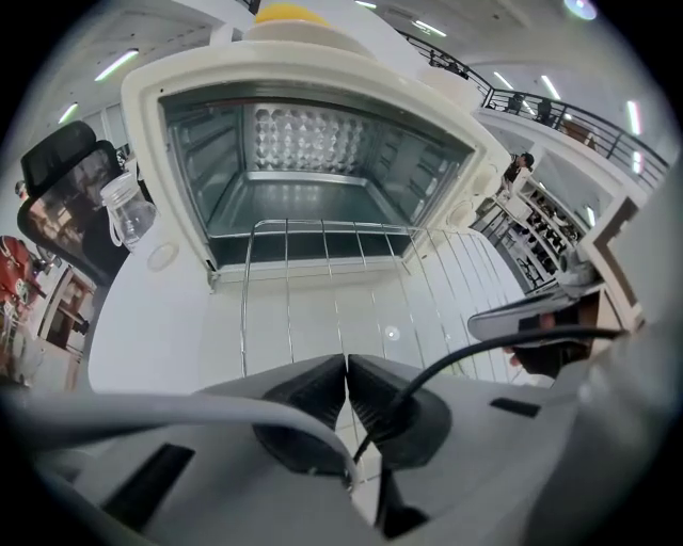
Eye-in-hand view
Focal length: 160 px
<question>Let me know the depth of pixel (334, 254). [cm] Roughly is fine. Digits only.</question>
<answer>27</answer>
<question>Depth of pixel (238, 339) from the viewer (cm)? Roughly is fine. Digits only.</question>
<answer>18</answer>
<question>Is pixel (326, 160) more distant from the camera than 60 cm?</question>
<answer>nope</answer>
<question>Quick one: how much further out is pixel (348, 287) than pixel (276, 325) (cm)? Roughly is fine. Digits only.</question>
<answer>6</answer>
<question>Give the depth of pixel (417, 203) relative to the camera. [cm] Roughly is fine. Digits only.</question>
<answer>25</answer>
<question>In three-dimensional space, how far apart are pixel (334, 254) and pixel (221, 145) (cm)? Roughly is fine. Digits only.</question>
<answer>26</answer>
